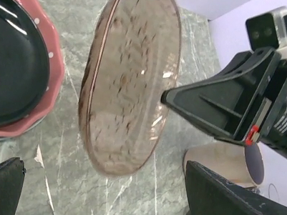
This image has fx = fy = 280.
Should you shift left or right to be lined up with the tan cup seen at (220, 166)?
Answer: right
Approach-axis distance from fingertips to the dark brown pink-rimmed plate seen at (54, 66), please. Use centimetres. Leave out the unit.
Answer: 18.5
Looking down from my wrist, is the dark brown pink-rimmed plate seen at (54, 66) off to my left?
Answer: Yep
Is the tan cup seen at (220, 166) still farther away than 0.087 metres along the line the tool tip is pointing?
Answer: Yep
